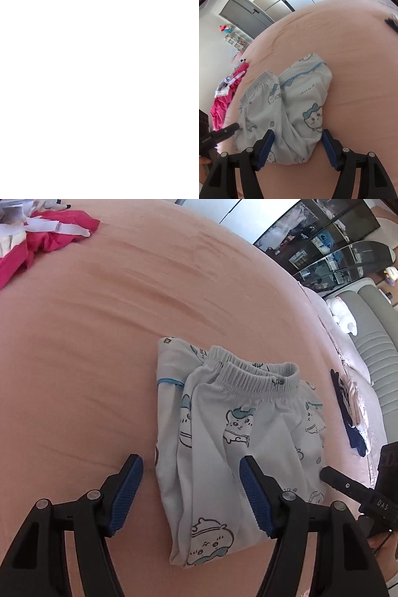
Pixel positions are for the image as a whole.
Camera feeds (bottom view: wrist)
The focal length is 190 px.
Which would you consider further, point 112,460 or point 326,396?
point 326,396

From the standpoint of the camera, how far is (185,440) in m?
0.119

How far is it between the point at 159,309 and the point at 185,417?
12.3cm

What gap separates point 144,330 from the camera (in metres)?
0.159

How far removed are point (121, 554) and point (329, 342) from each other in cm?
90.8

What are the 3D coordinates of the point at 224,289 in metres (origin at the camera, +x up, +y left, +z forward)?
(0.181, -0.044, 0.278)

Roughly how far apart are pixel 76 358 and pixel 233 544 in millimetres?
181

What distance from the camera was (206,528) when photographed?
9.8 centimetres

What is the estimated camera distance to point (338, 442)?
309 millimetres

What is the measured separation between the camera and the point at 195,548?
93 millimetres

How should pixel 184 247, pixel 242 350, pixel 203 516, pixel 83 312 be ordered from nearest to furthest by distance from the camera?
1. pixel 203 516
2. pixel 83 312
3. pixel 242 350
4. pixel 184 247

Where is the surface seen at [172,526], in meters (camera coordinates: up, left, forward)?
(-0.083, 0.016, 0.101)

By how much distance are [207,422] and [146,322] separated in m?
0.110

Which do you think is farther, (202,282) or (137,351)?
(202,282)

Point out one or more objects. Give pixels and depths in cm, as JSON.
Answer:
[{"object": "peach cotton sheet", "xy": [70, 351], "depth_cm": 11.5}]

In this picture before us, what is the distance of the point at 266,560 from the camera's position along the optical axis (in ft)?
0.426

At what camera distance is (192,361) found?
149mm

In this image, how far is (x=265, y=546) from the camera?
0.136 m
